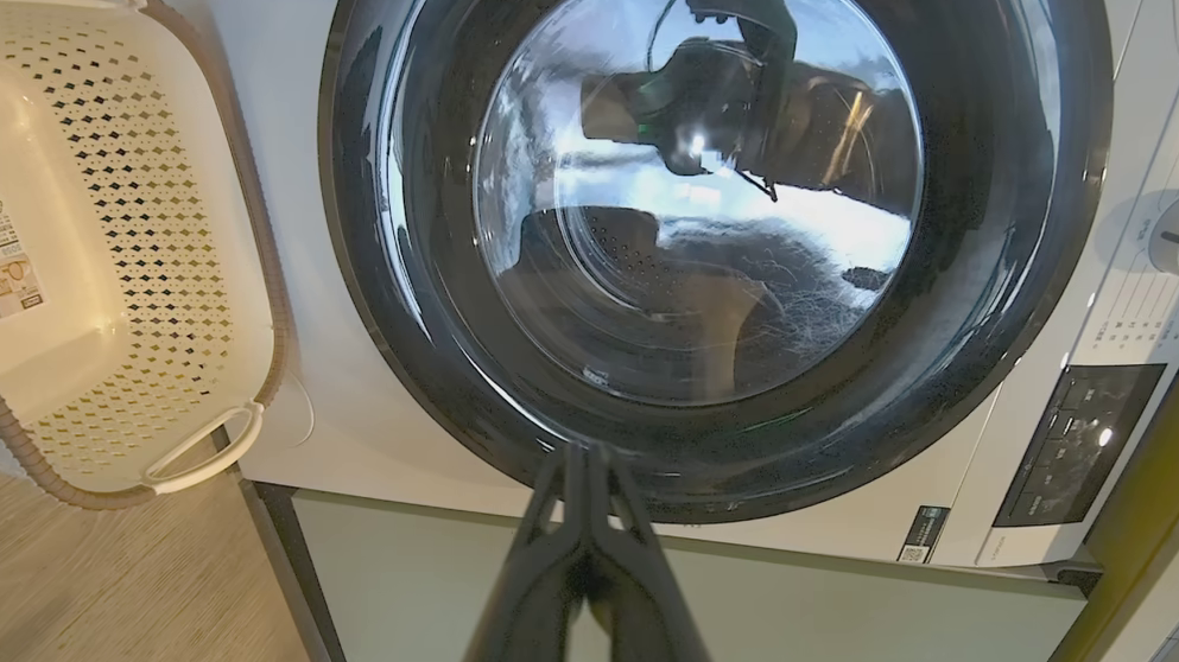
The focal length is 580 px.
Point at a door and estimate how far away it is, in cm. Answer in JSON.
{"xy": [720, 463], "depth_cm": 44.8}
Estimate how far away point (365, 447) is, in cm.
55.2
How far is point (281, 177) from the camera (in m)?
0.44
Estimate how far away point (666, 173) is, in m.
0.40
